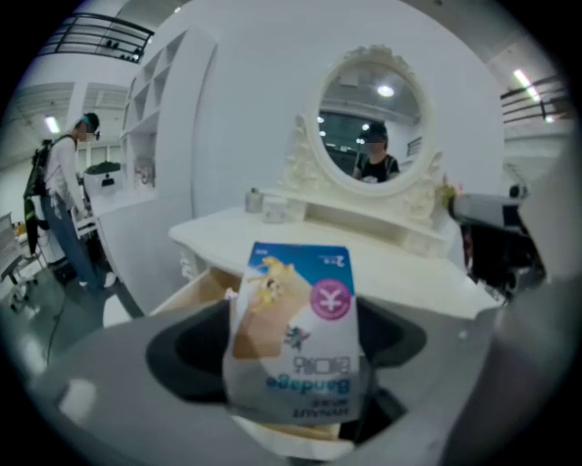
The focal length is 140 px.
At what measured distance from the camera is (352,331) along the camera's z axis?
0.077 meters

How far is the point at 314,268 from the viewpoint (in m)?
0.101

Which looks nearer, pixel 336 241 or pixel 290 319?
pixel 290 319

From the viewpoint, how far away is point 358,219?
1.672ft

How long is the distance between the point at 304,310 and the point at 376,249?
0.378 m

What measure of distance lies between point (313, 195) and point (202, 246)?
0.436 m

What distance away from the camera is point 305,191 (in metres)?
0.554

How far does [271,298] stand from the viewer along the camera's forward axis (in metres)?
0.092

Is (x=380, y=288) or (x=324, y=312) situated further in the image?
(x=380, y=288)

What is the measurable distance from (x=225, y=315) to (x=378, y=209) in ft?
1.898

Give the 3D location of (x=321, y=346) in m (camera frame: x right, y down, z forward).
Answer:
(0.019, 0.072, 0.072)

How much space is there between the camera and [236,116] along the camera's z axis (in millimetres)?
546

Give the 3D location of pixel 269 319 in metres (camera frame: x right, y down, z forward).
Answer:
(-0.015, 0.059, 0.083)

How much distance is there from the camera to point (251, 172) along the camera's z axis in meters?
0.624

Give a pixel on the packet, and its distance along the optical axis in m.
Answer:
[296, 337], 0.076 m

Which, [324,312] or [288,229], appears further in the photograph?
[288,229]

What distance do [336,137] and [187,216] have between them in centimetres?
98.5

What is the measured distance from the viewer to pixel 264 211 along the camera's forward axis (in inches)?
16.41
